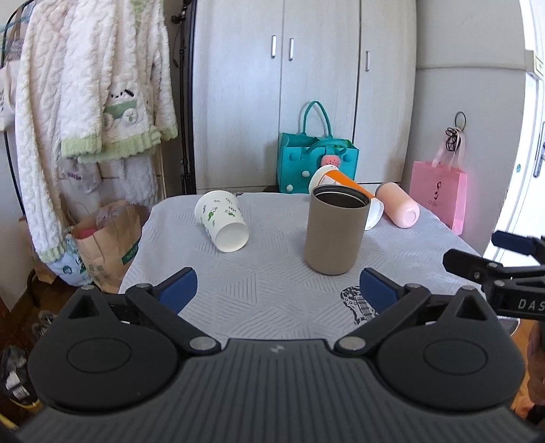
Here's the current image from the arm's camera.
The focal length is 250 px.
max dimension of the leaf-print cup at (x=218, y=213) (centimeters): 9.7
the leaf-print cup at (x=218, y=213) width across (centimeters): 5.7
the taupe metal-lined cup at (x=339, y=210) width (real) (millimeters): 70
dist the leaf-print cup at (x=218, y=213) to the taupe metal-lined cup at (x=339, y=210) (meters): 0.169
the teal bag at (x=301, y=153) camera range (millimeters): 868
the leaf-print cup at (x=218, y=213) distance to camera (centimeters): 35.1
